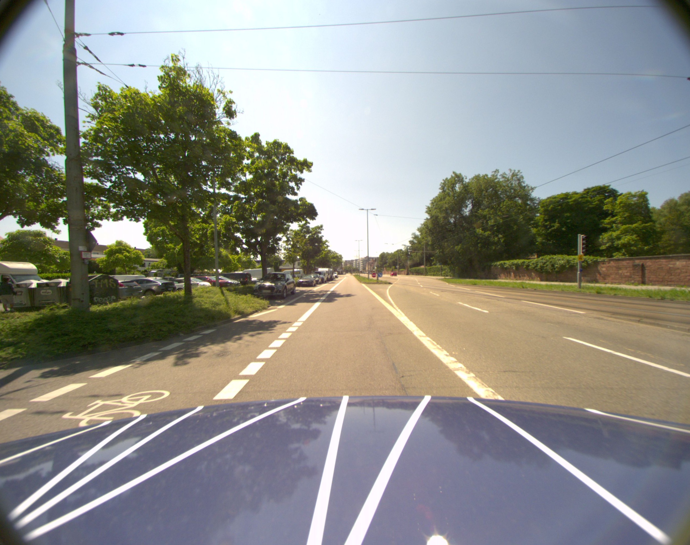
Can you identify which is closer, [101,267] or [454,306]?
[454,306]

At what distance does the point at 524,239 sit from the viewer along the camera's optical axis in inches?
1350

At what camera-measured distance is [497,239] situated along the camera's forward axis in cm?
3439

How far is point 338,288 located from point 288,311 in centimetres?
1279

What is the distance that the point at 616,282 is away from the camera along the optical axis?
18.5m

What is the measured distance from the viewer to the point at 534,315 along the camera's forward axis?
8.47 metres

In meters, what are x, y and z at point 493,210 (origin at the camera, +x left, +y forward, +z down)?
(-22.29, 36.67, -9.75)

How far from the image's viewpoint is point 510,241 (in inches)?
1383

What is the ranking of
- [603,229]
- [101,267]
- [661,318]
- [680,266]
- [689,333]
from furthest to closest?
1. [603,229]
2. [101,267]
3. [680,266]
4. [661,318]
5. [689,333]

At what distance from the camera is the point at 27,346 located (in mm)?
4810

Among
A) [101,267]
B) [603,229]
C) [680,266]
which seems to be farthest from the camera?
[603,229]

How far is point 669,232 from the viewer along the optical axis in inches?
1830

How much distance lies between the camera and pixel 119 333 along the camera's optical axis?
589 centimetres

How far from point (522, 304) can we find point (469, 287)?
35.7ft

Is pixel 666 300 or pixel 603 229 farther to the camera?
pixel 603 229

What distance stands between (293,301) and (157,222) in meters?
7.89

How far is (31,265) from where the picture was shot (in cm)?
2024

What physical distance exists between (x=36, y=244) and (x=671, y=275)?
52.5 m

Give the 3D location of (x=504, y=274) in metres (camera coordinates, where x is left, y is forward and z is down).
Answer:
(-20.86, 31.92, -0.14)

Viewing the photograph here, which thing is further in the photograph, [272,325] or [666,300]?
[666,300]

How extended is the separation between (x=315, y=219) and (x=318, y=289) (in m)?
7.44

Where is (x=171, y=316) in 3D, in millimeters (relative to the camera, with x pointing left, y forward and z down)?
(5424, 7491, 1258)

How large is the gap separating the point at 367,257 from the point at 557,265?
66.2 ft
